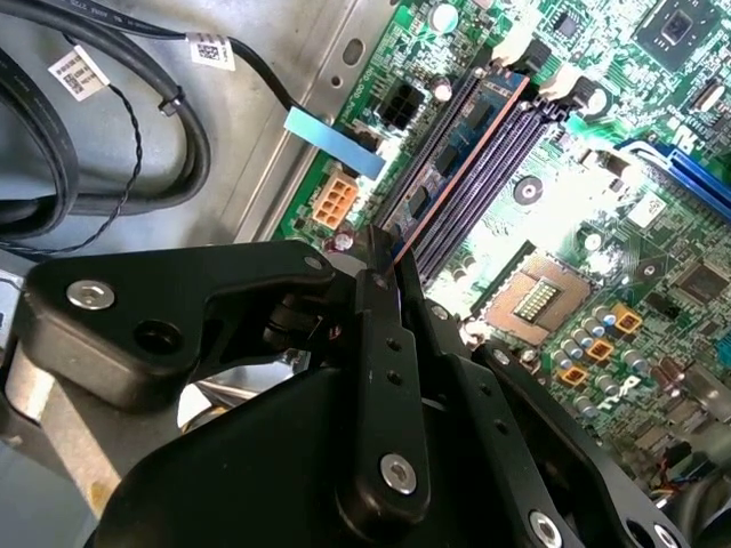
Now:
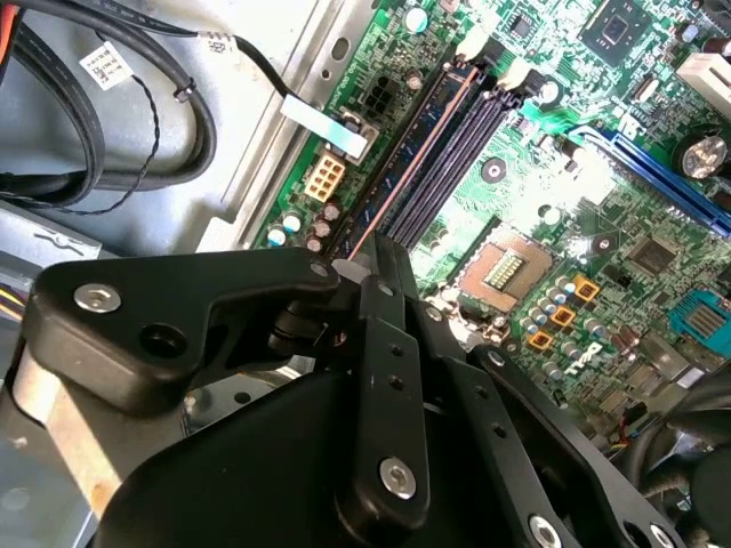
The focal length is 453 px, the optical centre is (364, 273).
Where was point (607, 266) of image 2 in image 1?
[650, 294]
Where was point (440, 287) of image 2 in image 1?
[463, 319]
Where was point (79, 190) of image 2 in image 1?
[49, 218]
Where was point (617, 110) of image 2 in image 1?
[672, 121]
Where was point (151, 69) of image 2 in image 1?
[131, 77]
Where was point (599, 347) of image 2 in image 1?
[636, 381]
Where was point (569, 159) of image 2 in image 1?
[614, 177]
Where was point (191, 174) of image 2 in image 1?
[181, 196]
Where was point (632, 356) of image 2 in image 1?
[675, 392]
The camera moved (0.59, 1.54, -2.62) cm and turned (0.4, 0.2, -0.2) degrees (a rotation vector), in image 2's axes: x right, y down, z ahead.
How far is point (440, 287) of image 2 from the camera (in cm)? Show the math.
In image 1: (463, 319)
Lens distortion: small
With the camera's turn undone = (463, 319) rotated by (-0.4, -0.2, 0.2) degrees = (461, 323)
Parallax in y = 323 − 287 = 36 px
Pixels from centre = 323 − 273 = 50 px
Depth = (focal length × move down − pixels from centre × move ahead) ÷ parallax = (453 × 1.54 − 50 × (-2.62)) ÷ 36 = (697.62 − (-131)) ÷ 36 = 828.62 ÷ 36 = 23.0 cm
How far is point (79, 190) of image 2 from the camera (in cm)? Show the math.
In image 1: (49, 218)
Lens distortion: small
With the camera's turn undone = (49, 218) rotated by (-0.4, -0.2, 0.2) degrees = (47, 220)
Parallax in x = 47 − 79 = -32 px
Pixels from centre = 47 − 364 = -317 px
Depth = (focal length × move right − pixels from centre × move ahead) ÷ parallax = (453 × 0.59 − (-317) × (-2.62)) ÷ (-32) = (267.27 − 830.54) ÷ (-32) = -563.27 ÷ (-32) = 17.6 cm
